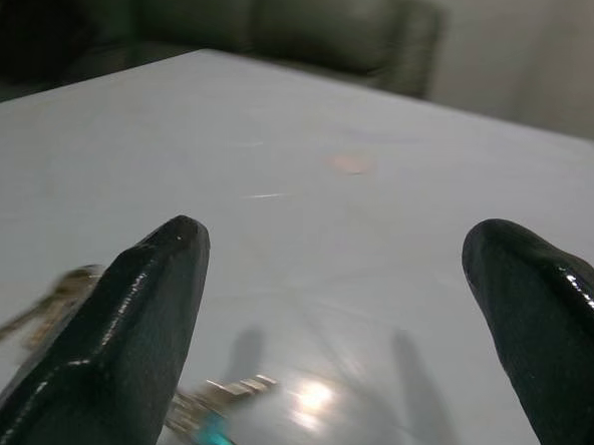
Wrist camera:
* **closest to lens, pixel column 266, row 295 or pixel column 313, row 433:** pixel column 313, row 433
* **the keys @ column 223, row 398 depth estimate:** 0.180 meters
* **lens-to-pixel column 296, row 360 distance:** 0.204 meters
